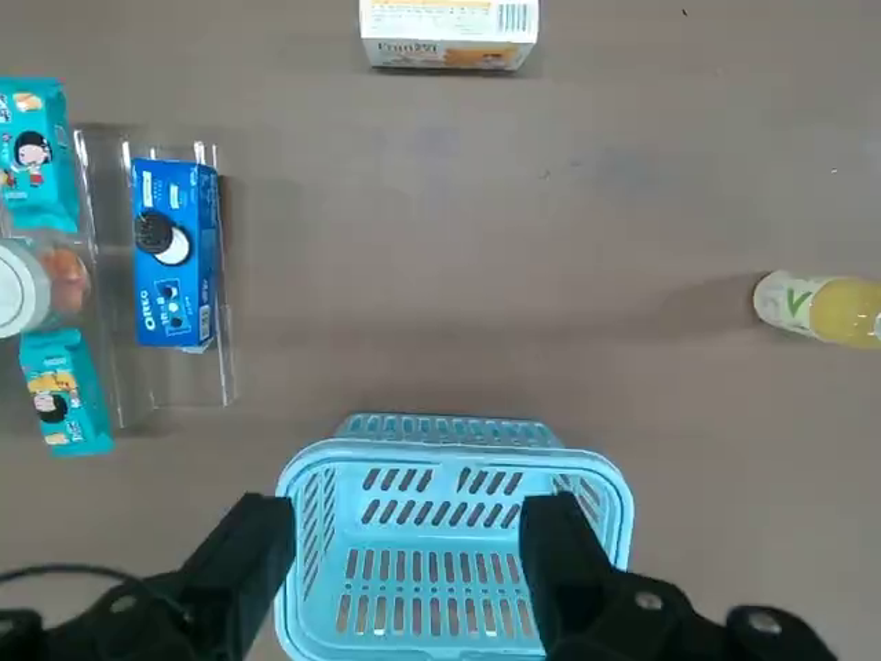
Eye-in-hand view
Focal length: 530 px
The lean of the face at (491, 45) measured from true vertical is 3°.
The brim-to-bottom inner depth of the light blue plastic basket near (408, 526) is 17 cm.
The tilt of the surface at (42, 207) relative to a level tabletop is 29°.
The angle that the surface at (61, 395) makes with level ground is 0°.
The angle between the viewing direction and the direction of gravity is 12°.
